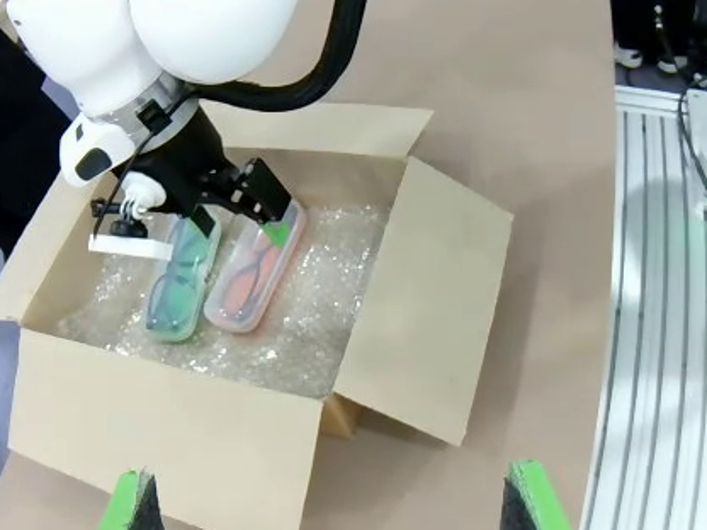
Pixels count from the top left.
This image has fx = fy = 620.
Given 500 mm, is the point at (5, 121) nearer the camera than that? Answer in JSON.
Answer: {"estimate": false}
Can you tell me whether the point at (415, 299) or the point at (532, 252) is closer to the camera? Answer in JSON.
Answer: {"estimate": "point at (415, 299)"}
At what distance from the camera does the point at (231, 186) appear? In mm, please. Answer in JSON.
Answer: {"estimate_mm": 540}
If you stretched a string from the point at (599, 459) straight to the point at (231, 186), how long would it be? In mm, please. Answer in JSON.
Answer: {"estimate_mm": 482}
